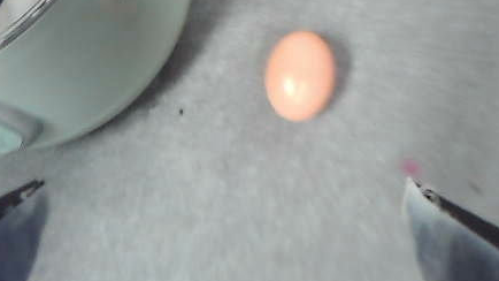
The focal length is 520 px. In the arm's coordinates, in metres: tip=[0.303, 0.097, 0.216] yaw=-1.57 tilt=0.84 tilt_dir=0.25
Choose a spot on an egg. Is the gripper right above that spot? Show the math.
Egg: at (299, 74)
Spot straight below the gripper: (321, 273)
Error right in the picture ≈ -0.003 m
Error up in the picture ≈ 0.111 m
Picture right, in the arm's axes = (cos(yaw), sin(yaw)) = (cos(-1.57), sin(-1.57)) = (0.001, -1.000)
Picture up, in the arm's axes = (-sin(yaw), cos(yaw)) = (1.000, 0.001)
Move = error right × picture right + error up × picture up = -0.003 × (0.001, -1.000) + 0.111 × (1.000, 0.001) = (0.111, 0.003) m
New position = tip + move = (0.303, 0.097) + (0.111, 0.003) = (0.414, 0.100) m
Length of the move = √(0.111² + 0.003²) = 0.111 m
Lined up (within 0.02 m)? 0.111 ≥ 0.02, so no
